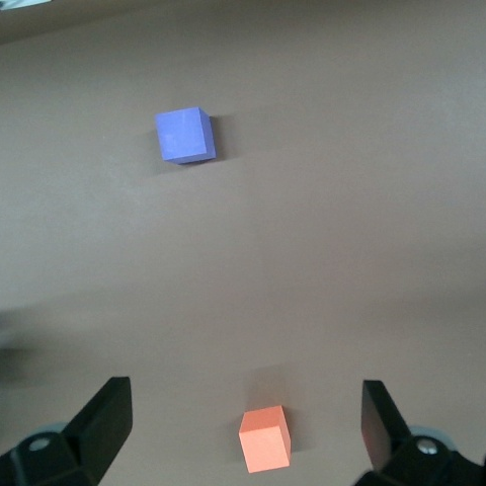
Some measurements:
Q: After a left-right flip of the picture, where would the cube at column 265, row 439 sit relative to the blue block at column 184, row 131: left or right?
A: Left.
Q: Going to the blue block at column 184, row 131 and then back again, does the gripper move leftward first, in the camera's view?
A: Yes.
